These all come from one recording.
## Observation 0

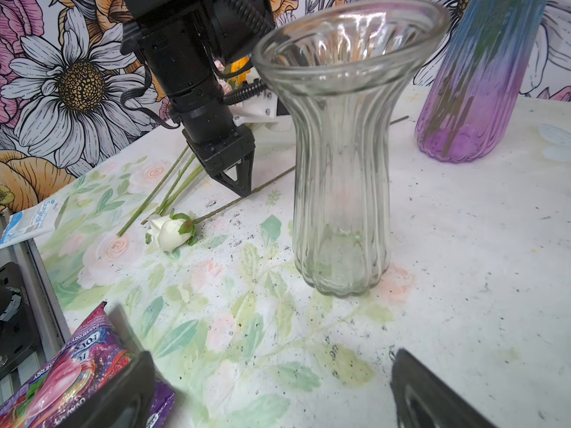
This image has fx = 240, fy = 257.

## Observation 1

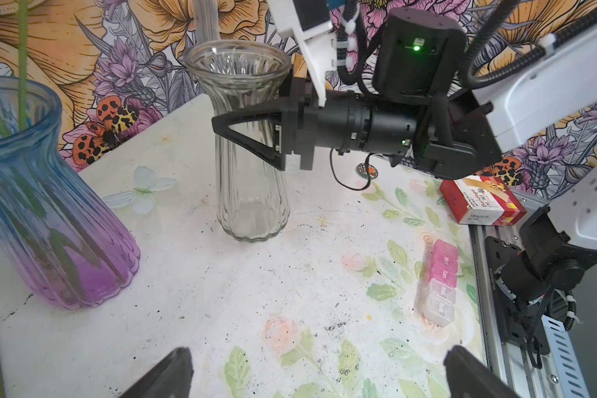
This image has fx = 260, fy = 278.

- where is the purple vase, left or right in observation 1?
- Left
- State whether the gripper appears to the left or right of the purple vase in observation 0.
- Left
